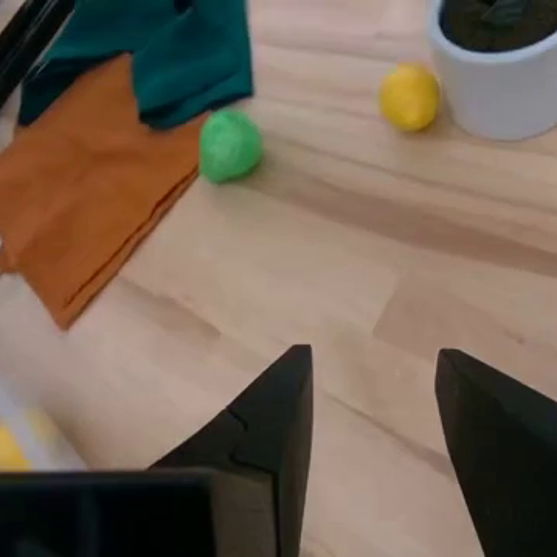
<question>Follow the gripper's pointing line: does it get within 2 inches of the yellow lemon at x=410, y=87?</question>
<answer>Nope</answer>
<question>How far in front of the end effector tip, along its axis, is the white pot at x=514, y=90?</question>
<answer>Around 23.0 centimeters</answer>
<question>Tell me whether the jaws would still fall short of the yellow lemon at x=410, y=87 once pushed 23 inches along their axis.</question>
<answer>Nope</answer>
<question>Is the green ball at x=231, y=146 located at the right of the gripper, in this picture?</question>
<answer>Nope</answer>
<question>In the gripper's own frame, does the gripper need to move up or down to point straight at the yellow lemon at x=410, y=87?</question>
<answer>Up</answer>
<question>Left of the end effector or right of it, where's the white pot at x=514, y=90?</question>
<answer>Right</answer>
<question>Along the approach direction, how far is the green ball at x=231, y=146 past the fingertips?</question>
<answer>Around 30.9 centimeters</answer>
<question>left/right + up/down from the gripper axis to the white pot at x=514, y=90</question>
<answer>10.8 centimeters right / 5.9 centimeters up</answer>
